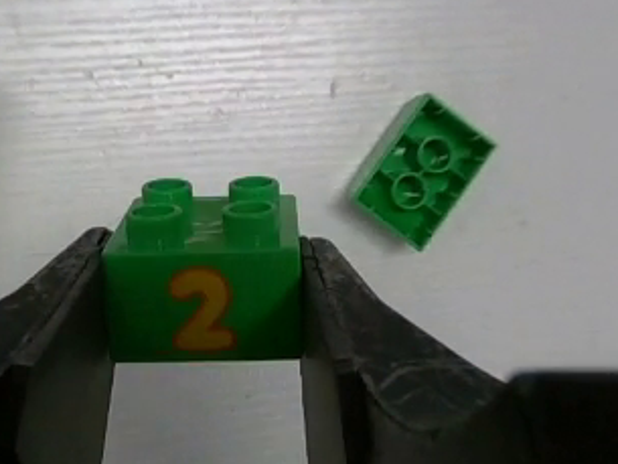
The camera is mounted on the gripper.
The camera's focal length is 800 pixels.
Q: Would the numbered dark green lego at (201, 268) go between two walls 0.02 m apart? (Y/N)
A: N
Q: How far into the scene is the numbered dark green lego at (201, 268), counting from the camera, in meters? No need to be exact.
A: 0.13 m
